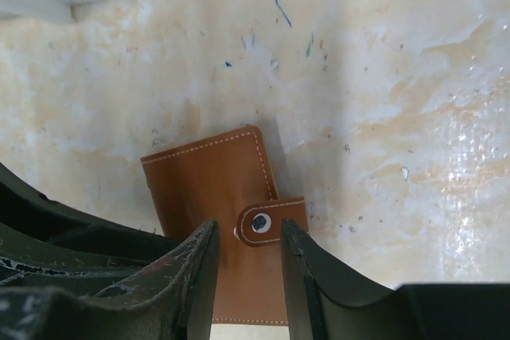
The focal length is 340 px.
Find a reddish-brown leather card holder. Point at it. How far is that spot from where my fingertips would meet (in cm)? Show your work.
Where the fingertips would meet: at (251, 224), depth ≈ 14.9 cm
Reddish-brown leather card holder: at (209, 178), depth ≈ 18.4 cm
Forward = object depth - fingertip depth = 18.4 - 14.9 = 3.5 cm
Right of the fingertips ≈ -2.3 cm
Down from the fingertips ≈ -2.0 cm
Distance = √(forward² + right² + down²) = √(3.5² + (-2.3)² + (-2.0)²) = 4.6 cm
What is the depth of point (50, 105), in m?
0.226
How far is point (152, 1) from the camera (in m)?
0.191
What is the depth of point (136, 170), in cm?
21.5
